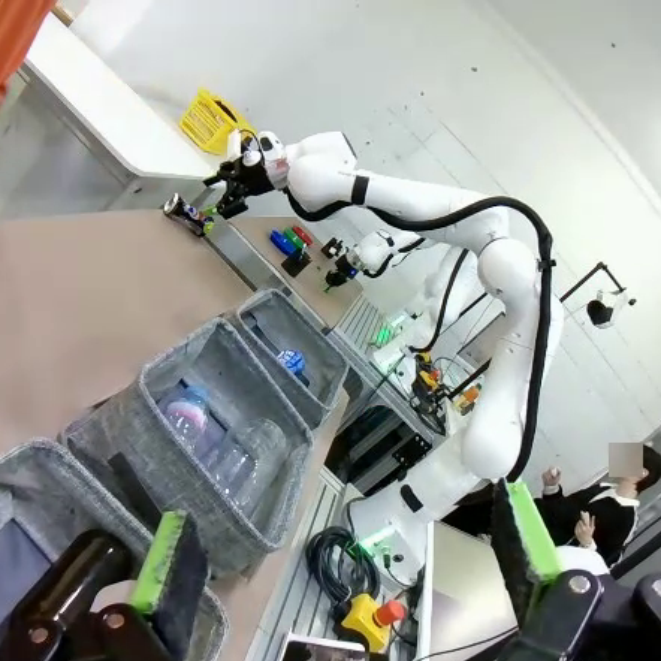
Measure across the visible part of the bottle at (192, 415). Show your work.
Actual span ≈ 5.6 cm
Edge pixels: (174, 397), (205, 428)
Span in the image = √((205 − 174)² + (428 − 397)²) = 44 px
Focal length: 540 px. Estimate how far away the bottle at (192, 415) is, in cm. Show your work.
Distance from the camera = focal length × actual span ÷ span in the image = 540 × 5.6 ÷ 44 = 68.7 cm
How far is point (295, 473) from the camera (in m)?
0.664
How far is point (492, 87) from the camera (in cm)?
295.2
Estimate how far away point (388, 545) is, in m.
1.030
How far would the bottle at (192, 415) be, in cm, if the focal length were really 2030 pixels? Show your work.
Distance from the camera = focal length × actual span ÷ span in the image = 2030 × 5.6 ÷ 44 = 258.4 cm
